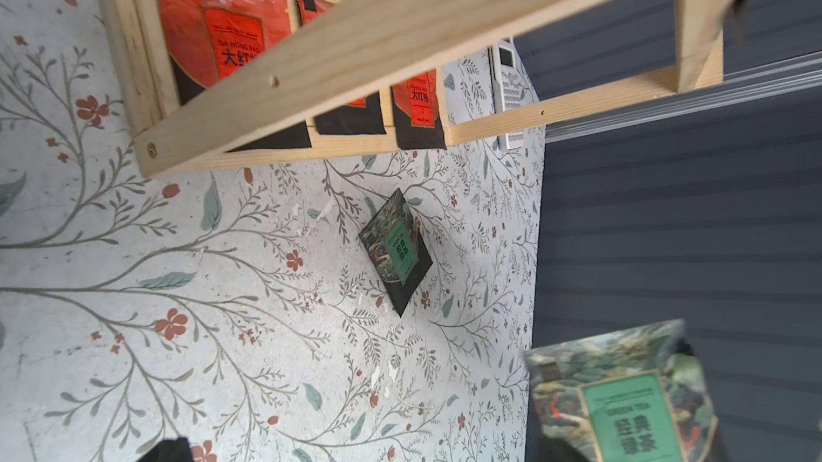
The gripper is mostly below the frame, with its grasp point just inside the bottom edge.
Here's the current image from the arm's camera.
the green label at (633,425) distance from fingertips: 15 cm
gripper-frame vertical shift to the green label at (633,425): 5 cm down
